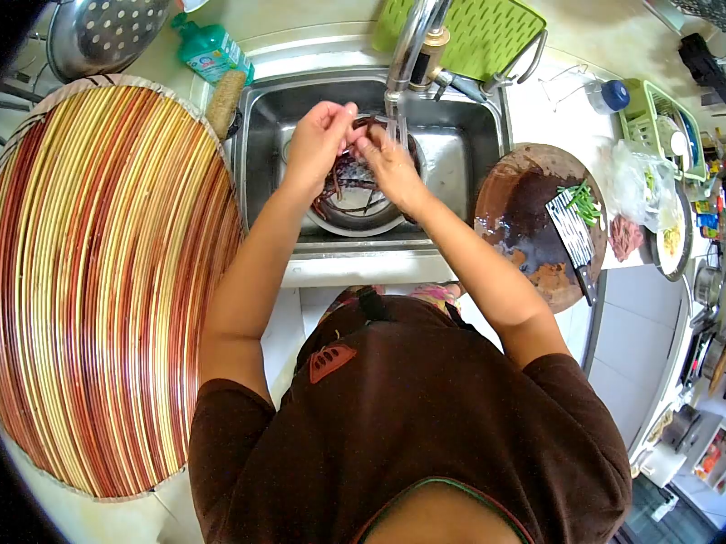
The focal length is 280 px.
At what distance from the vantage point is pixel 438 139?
2.245 ft

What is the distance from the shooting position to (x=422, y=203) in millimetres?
342

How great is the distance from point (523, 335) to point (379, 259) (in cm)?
32.9

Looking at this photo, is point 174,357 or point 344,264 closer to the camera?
point 174,357

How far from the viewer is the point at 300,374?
32.5cm

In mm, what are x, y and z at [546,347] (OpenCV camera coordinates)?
(229, 100, 288)

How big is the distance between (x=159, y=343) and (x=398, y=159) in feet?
1.407

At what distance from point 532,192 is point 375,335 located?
43.4 cm

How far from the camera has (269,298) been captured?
0.318 meters

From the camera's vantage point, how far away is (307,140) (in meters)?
0.291

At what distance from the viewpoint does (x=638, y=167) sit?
0.306m

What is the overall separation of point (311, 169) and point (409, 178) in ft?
0.405

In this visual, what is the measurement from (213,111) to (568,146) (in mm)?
867

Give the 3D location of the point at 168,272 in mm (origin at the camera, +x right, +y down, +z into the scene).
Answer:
(-291, 5, 342)

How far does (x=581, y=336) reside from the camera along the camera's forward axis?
1.354 meters

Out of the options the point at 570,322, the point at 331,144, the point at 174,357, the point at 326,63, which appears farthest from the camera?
the point at 570,322

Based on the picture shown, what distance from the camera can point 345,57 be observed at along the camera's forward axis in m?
0.485

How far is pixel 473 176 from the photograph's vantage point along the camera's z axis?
2.340 ft

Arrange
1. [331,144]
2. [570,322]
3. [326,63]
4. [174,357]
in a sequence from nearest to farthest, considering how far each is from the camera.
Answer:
1. [331,144]
2. [174,357]
3. [326,63]
4. [570,322]

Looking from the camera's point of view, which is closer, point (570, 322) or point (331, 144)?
point (331, 144)

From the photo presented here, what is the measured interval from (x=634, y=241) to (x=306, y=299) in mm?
1486

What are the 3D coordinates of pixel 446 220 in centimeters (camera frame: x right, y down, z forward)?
(10.6, -6.6, 34.3)
